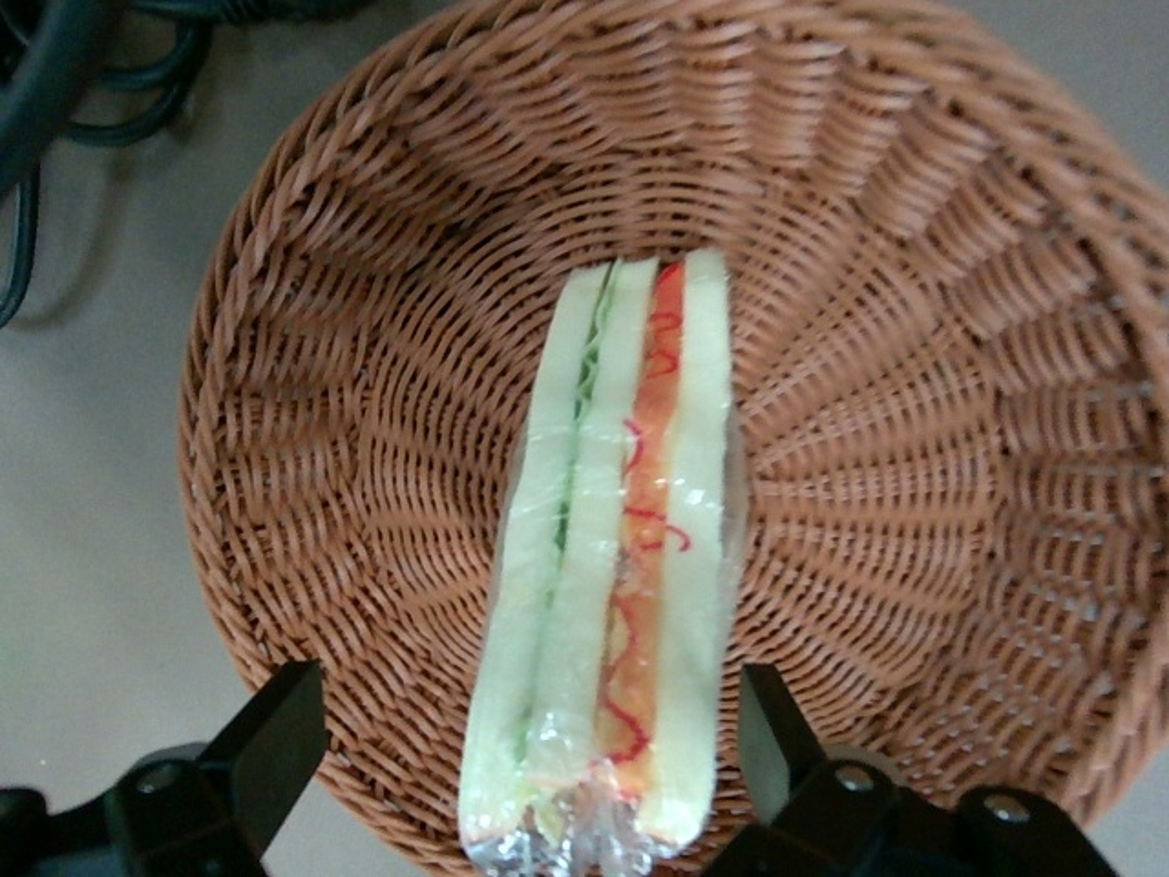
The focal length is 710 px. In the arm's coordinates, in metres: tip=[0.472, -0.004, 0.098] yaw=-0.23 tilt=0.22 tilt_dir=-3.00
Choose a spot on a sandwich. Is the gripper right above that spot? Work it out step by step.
Sandwich: pixel (610, 569)
Going straight down, the gripper lands at: (536, 674)
Error right in the image ≈ 0.017 m
Error up in the image ≈ 0.027 m
Image right, in the arm's axes = (cos(yaw), sin(yaw)) = (cos(-0.23), sin(-0.23)) = (0.974, -0.228)
Image up, in the arm's axes = (-sin(yaw), cos(yaw)) = (0.228, 0.974)
Move = error right * image right + error up * image up = 0.017 * (0.974, -0.228) + 0.027 * (0.228, 0.974) = (0.023, 0.022) m
Target = tip + move = (0.472, -0.004) + (0.023, 0.022) = (0.495, 0.018) m
Length of the move = sqrt(0.023^2 + 0.022^2) = 0.032 m
Lined up (within 0.02 m)? 0.032 >= 0.02, so no
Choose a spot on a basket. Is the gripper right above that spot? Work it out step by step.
Basket: pixel (366, 421)
Going straight down, the gripper lands at: (536, 674)
Error right in the image ≈ -0.087 m
Error up in the image ≈ 0.038 m
Image right, in the arm's axes = (cos(yaw), sin(yaw)) = (cos(-0.23), sin(-0.23)) = (0.974, -0.228)
Image up, in the arm's axes = (-sin(yaw), cos(yaw)) = (0.228, 0.974)
Move = error right * image right + error up * image up = -0.087 * (0.974, -0.228) + 0.038 * (0.228, 0.974) = (-0.076, 0.057) m
Target = tip + move = (0.472, -0.004) + (-0.076, 0.057) = (0.396, 0.053) m
Length of the move = sqrt((-0.076)^2 + 0.057^2) = 0.095 m
Lined up (within 0.02 m)? 0.095 >= 0.02, so no
